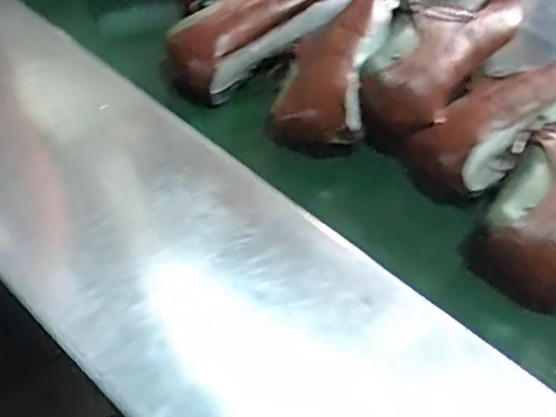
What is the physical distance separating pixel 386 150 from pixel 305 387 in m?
0.264

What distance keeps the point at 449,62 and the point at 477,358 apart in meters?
0.297

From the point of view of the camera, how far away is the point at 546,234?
517mm

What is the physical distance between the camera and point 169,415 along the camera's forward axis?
1.436ft

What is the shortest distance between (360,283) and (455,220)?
15.1 centimetres

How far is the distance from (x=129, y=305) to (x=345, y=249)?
18.6 cm

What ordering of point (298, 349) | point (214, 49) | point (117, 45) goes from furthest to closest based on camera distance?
point (117, 45) → point (214, 49) → point (298, 349)

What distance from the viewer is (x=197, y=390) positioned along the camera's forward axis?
451mm

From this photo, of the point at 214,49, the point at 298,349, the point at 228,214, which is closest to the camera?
the point at 298,349

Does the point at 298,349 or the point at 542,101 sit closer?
the point at 298,349

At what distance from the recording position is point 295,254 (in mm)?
530

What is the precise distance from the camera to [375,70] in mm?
611

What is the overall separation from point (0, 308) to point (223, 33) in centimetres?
48.4

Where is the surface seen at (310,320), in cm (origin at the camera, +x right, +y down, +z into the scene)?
(2.5, 8.7, 48.9)

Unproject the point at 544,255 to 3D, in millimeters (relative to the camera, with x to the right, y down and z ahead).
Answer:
(220, 38, 520)

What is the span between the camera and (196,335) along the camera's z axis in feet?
1.562

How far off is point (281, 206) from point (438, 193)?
0.529 ft

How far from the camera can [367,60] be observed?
2.038ft

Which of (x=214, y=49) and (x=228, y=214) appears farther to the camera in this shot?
(x=214, y=49)

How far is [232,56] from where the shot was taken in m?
0.653

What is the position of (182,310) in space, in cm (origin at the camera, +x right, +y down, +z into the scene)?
(-7.5, 7.9, 48.7)

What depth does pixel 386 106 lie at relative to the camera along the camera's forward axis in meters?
0.607

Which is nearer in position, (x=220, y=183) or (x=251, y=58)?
(x=220, y=183)
